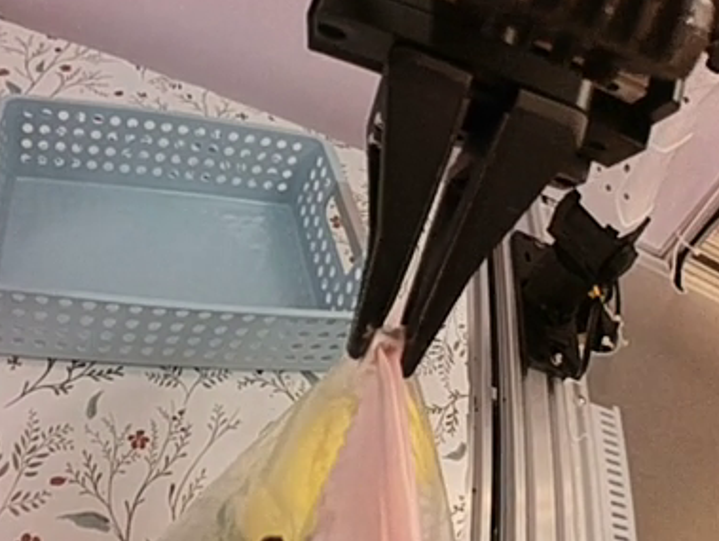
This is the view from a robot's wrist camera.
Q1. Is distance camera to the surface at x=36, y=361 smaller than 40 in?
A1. Yep.

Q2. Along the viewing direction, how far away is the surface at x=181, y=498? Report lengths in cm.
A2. 38.4 cm.

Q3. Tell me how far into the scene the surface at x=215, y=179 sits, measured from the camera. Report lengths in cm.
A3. 57.2 cm.

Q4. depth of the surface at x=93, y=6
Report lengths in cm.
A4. 72.0 cm.

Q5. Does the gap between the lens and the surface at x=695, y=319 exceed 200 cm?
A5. Nope.

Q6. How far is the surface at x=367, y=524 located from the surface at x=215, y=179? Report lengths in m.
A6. 0.517 m.

